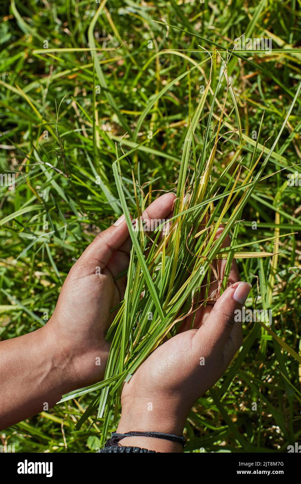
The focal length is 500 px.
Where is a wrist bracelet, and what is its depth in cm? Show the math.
Position in the image: (145, 434)
Opposite edges: (105, 444), (183, 437)
Size in pixels = sqrt((183 - 105)**2 + (444 - 437)**2) = 78 px
Physical size ~ 6.3 cm
Distance from the camera = focal length * physical size / size in pixels = 500 * 6.3 / 78 = 40.4 cm
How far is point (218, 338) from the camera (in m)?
0.404
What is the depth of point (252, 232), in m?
0.537
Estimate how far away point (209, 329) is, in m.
0.402
